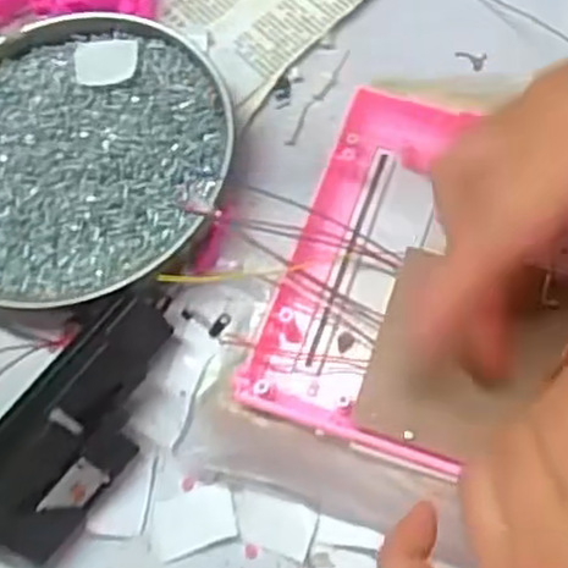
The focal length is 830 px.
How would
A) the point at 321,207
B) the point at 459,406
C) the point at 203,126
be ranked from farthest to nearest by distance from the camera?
the point at 203,126 → the point at 321,207 → the point at 459,406

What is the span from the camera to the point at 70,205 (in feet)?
1.206

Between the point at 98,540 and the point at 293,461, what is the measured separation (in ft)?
0.259

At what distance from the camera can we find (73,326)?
35.3 centimetres

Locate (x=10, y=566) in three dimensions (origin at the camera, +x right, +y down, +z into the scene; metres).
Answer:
(-0.095, 0.097, 0.332)

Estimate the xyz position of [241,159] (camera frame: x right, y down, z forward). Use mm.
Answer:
(-19, -57, 376)

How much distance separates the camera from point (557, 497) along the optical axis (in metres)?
0.215

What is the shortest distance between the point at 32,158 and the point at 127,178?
0.041m

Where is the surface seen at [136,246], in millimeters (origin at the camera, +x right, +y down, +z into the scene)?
(-61, -18, 361)

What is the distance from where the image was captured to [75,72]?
377 millimetres

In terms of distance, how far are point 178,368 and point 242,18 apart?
0.556 feet

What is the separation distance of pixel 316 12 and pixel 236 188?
0.319ft

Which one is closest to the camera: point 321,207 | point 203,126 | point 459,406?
point 459,406

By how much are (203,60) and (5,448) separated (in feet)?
0.573

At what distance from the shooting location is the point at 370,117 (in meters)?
0.325

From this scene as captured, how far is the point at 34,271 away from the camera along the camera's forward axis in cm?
36.0

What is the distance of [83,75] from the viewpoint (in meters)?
0.374

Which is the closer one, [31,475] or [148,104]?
[31,475]

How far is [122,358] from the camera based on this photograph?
1.099 ft

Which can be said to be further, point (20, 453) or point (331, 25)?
point (331, 25)

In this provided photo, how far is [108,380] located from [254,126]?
12.8cm

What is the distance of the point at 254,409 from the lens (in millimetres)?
301

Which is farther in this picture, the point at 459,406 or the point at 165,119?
the point at 165,119
